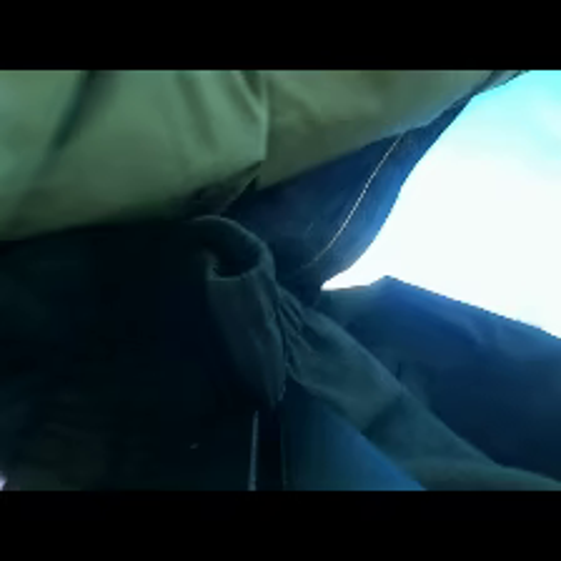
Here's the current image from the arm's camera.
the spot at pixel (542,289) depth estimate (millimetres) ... 308
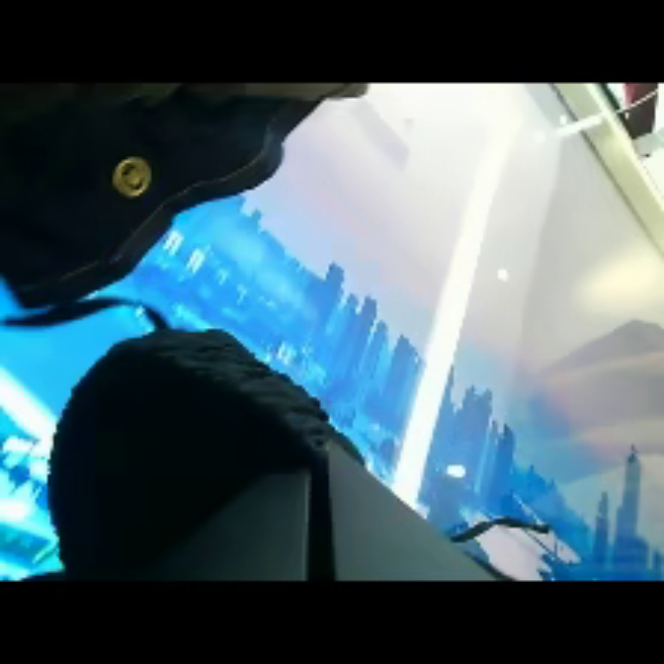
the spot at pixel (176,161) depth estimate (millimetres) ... 382
